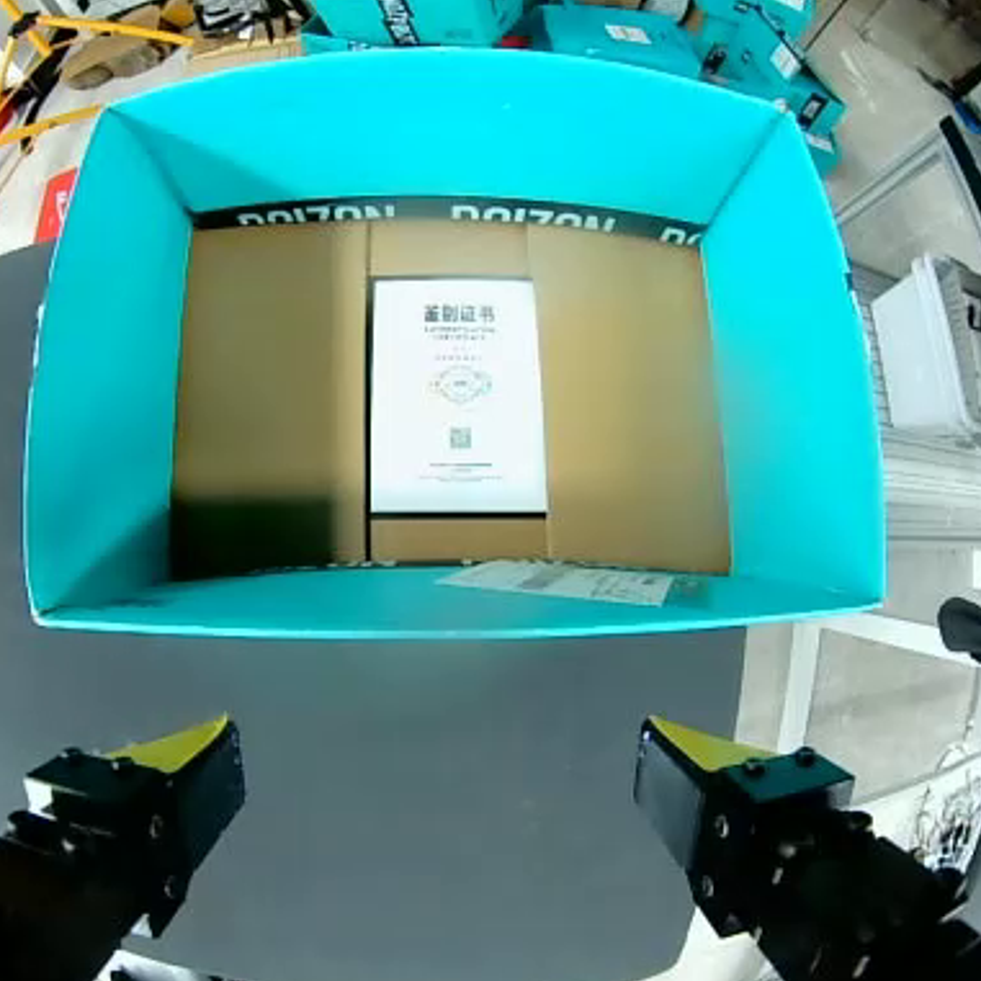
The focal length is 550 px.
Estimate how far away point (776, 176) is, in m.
0.223
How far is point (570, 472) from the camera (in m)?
0.347
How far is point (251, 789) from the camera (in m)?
0.348
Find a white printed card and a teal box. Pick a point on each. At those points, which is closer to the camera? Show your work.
White printed card: pixel (457, 392), depth: about 34.8 cm
Teal box: pixel (104, 312), depth: about 24.0 cm
Comparison: 24.0 < 34.8
Closer to the camera: teal box
